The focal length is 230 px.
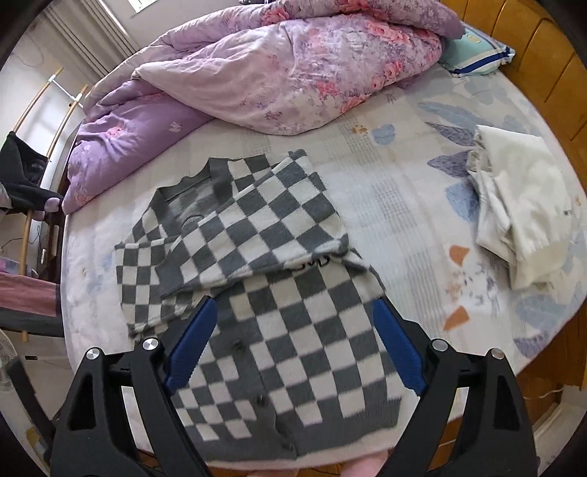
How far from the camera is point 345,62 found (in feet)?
1.290

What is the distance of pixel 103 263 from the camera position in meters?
0.512

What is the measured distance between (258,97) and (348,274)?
0.451m

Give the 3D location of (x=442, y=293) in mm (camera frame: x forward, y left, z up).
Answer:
(341, -270, -98)

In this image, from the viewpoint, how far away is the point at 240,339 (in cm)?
37.6

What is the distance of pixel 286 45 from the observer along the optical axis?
1.403ft

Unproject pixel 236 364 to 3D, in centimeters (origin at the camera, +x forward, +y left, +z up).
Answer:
(36.7, 10.6, -23.2)

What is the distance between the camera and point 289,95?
44.7 cm

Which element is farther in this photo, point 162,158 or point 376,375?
point 162,158

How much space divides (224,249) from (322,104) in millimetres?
372

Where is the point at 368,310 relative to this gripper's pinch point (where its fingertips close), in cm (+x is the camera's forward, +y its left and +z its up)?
(22.3, -12.4, -8.3)

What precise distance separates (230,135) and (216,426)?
687mm

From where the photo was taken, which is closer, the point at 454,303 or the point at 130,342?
the point at 454,303

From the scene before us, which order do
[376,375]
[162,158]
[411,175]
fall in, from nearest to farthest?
[376,375]
[411,175]
[162,158]

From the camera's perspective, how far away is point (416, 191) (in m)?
0.397

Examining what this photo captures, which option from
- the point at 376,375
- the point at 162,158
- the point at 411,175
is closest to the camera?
the point at 376,375

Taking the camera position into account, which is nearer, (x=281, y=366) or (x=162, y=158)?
(x=281, y=366)

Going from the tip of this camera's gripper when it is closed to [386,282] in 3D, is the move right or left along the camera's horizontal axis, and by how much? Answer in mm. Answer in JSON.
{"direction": "right", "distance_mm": 159}

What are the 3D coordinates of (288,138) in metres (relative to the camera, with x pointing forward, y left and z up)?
(0.494, 0.013, 0.234)

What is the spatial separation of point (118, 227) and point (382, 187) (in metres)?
0.712

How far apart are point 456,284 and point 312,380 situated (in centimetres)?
31.5

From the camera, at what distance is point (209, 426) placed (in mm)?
337

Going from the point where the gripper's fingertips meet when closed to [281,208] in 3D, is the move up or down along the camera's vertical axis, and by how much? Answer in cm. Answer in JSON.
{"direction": "up", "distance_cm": 9.5}

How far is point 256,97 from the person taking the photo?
0.470 metres

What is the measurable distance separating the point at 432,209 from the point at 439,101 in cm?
35.9

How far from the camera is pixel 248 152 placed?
1.650 feet

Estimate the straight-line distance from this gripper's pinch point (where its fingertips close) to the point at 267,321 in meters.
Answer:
0.276
